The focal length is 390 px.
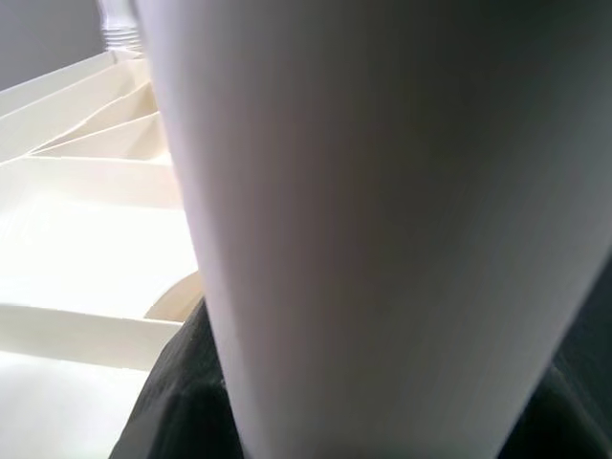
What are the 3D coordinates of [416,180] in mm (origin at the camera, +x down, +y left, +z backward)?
(-5, -13, -45)

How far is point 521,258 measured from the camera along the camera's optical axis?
5.1cm

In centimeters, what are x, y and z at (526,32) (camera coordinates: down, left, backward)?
(-1.9, -2.2, -3.8)

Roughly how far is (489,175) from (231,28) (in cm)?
3.4

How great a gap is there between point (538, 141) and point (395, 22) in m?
0.021

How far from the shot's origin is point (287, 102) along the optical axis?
0.145 feet

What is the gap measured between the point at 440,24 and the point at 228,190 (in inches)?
1.25

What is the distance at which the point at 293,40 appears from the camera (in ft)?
0.134

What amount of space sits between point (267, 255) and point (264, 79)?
23 millimetres

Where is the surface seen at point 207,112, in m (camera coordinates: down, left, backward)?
(-0.015, 0.013, -0.050)

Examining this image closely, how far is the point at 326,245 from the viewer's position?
1.95 inches

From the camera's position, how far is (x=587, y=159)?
0.152ft

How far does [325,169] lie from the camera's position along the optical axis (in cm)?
4.6

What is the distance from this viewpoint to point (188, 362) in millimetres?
63

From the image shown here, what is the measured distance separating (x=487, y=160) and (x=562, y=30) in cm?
1.4

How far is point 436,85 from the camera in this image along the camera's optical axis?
40mm

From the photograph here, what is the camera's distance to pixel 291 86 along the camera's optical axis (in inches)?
1.70
